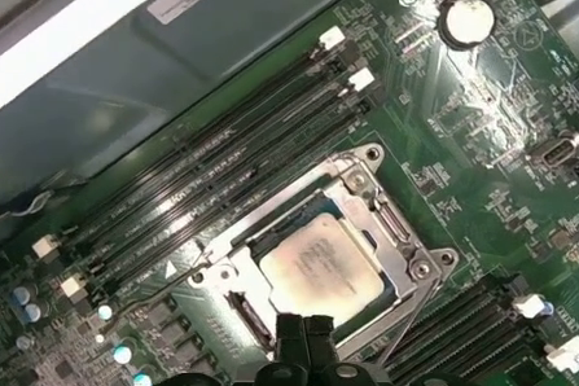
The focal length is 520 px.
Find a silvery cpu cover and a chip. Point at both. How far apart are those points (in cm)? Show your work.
Silvery cpu cover: pixel (381, 202), depth ~ 21.8 cm
Chip: pixel (321, 264), depth ~ 21.6 cm
Difference in the image plane ~ 3.6 cm
Depth difference = 21.8 - 21.6 = 0.2 cm
Total distance = sqrt(difference in the image plane**2 + depth difference**2) = sqrt(3.6**2 + 0.2**2) = 3.6 cm
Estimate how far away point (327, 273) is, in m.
0.216
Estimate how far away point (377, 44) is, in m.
0.224
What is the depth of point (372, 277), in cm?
21.6
